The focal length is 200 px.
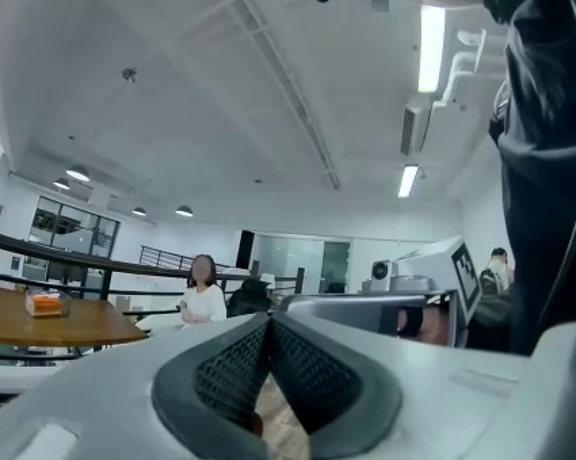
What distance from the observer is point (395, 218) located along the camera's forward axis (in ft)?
16.17

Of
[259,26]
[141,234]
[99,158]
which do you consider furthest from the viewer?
[141,234]

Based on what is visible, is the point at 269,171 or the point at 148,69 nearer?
the point at 148,69

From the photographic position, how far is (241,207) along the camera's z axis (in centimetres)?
628.9

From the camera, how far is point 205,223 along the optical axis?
21.631ft

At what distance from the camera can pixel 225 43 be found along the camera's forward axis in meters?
1.88

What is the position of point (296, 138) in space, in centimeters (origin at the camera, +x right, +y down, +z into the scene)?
(17.2, -176.3, 372.5)

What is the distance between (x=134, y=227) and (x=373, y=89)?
27.481 feet

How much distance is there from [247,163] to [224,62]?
276.6 centimetres

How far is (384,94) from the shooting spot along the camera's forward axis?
231.9cm

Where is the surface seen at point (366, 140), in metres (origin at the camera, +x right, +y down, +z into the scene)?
(1.429, -1.595, 3.372)

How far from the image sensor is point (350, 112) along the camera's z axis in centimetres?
280.8

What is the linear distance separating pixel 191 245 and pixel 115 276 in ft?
14.65

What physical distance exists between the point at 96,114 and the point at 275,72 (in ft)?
13.27

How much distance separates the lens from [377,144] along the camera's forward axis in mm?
3415

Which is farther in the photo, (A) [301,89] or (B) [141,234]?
(B) [141,234]

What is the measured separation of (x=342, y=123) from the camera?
3.08m

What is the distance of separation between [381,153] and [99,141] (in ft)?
22.50

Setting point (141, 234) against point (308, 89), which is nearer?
point (308, 89)

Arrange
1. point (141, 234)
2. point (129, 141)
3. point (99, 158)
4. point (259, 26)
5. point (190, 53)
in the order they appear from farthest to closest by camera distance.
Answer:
point (141, 234)
point (99, 158)
point (129, 141)
point (190, 53)
point (259, 26)

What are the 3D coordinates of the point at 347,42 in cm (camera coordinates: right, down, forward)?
(69.6, -204.1, 170.5)

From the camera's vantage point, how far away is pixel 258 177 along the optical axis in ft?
18.53

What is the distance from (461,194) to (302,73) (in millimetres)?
4523
